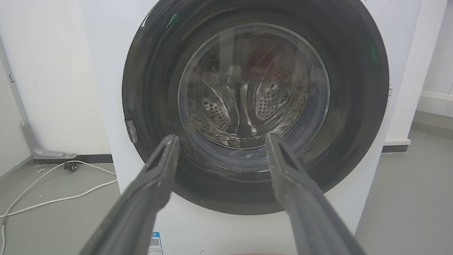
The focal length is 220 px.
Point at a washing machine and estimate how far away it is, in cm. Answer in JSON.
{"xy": [241, 54], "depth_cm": 43.8}
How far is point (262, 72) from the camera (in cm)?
46.6
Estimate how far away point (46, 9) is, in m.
0.861
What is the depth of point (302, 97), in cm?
48.9
